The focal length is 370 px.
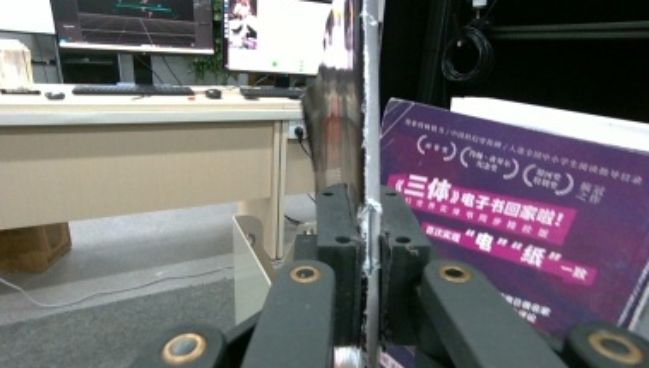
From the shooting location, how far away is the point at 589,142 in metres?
0.220

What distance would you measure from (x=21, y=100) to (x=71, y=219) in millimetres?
416

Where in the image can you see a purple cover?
(514, 223)

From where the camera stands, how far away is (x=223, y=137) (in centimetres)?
143.9

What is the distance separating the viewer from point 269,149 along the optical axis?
5.114 feet

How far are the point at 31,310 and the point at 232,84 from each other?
126.3cm

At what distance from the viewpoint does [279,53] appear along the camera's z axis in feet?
5.929

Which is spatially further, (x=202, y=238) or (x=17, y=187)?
(x=202, y=238)

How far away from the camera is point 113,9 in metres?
1.485

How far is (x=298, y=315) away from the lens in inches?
2.39

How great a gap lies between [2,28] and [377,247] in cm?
443.7

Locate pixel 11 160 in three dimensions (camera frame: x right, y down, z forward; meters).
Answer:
(-0.971, -0.074, 1.142)

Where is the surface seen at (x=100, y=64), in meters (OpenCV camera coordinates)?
(-2.189, -1.171, 3.607)

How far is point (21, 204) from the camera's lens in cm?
120.2

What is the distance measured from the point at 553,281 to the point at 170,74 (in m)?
1.973

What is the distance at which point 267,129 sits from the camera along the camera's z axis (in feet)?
4.984

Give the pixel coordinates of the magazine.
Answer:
(353, 112)

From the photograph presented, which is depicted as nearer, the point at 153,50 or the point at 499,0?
the point at 499,0
